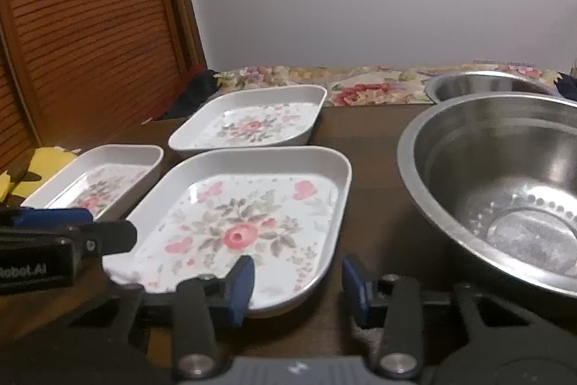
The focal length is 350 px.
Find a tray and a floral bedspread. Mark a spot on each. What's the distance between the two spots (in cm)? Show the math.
Tray: pixel (280, 114), depth ≈ 37.8 cm
Floral bedspread: pixel (371, 85), depth ≈ 119.2 cm
Gap across the image ≈ 39.1 cm
Depth gap = 119.2 - 37.8 = 81.4 cm
Total distance = sqrt(gap across the image^2 + depth gap^2) = sqrt(39.1^2 + 81.4^2) = 90.3 cm
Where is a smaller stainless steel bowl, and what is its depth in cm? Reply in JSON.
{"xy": [451, 85], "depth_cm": 31.0}
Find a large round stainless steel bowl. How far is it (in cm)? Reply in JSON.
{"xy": [554, 194], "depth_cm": 18.8}
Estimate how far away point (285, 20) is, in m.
1.971
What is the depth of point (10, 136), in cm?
60.8
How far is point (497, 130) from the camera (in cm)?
20.8
